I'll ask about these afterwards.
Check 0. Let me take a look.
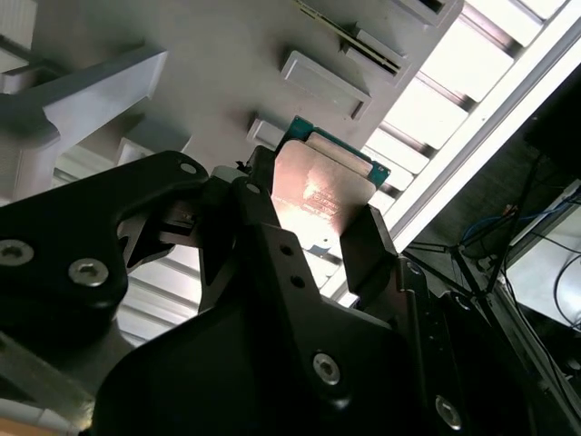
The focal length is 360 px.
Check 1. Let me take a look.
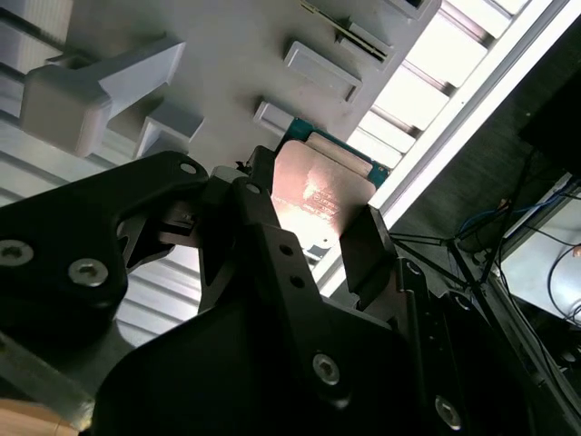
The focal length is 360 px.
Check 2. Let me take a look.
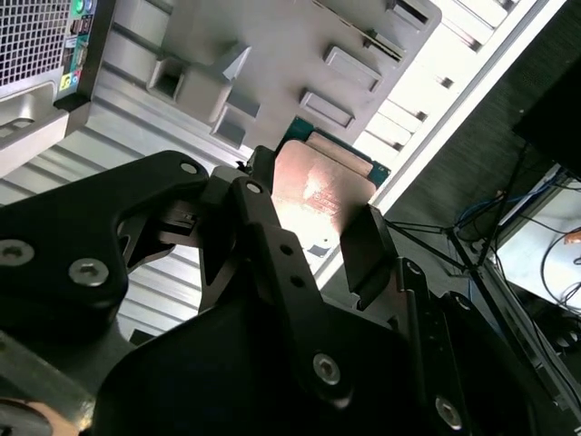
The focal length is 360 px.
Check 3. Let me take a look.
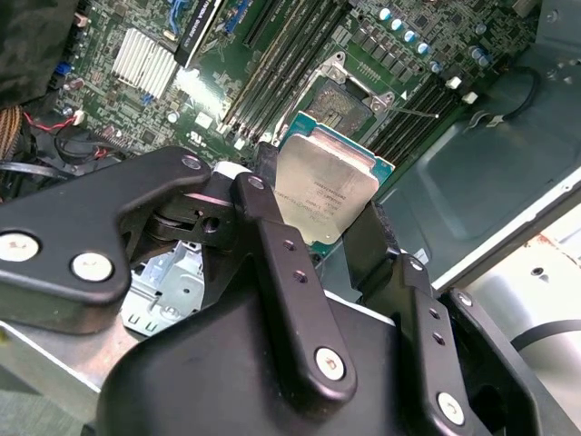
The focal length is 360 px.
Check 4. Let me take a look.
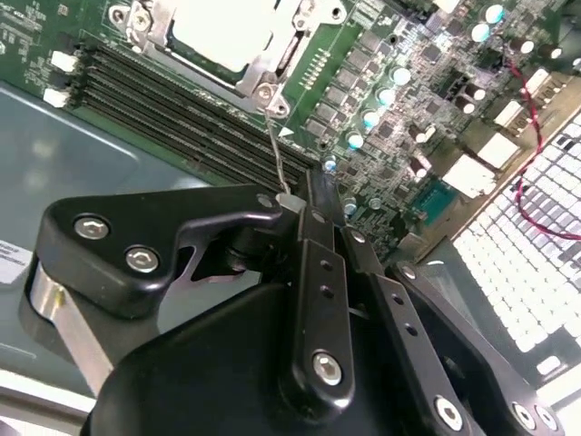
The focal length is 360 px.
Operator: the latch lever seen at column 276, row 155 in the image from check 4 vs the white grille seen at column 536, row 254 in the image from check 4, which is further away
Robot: Between the latch lever seen at column 276, row 155 in the image from check 4 and the white grille seen at column 536, row 254 in the image from check 4, the object deeper in the scene is the latch lever.
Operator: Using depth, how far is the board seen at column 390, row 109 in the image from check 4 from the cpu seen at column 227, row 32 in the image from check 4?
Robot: The segment joining the board seen at column 390, row 109 in the image from check 4 and the cpu seen at column 227, row 32 in the image from check 4 has a length of 0.096 metres.
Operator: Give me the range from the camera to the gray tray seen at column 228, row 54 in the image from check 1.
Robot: Relative to the camera, the gray tray seen at column 228, row 54 in the image from check 1 sits at a depth of 0.260 metres.
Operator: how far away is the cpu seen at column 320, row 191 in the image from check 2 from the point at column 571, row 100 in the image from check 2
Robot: The distance from the point at column 571, row 100 in the image from check 2 to the cpu seen at column 320, row 191 in the image from check 2 is 1.287 metres.
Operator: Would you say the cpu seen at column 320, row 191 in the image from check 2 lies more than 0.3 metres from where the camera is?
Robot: no
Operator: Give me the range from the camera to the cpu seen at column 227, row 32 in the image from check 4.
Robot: Looking through the camera, the cpu seen at column 227, row 32 in the image from check 4 is about 0.176 metres away.
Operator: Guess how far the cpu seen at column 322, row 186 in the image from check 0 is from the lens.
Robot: The camera is separated from the cpu seen at column 322, row 186 in the image from check 0 by 0.145 metres.
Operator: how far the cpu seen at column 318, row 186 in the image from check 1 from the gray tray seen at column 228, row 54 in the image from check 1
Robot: Taking depth into account, the cpu seen at column 318, row 186 in the image from check 1 and the gray tray seen at column 228, row 54 in the image from check 1 are 0.166 metres apart.
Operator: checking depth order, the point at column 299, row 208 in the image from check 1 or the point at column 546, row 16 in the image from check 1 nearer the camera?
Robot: Between the point at column 299, row 208 in the image from check 1 and the point at column 546, row 16 in the image from check 1, the one more in the foreground is the point at column 299, row 208 in the image from check 1.
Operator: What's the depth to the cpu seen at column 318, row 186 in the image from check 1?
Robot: The cpu seen at column 318, row 186 in the image from check 1 has a depth from the camera of 0.144 metres.
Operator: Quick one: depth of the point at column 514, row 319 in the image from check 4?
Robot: The camera sees the point at column 514, row 319 in the image from check 4 at a depth of 0.148 metres.
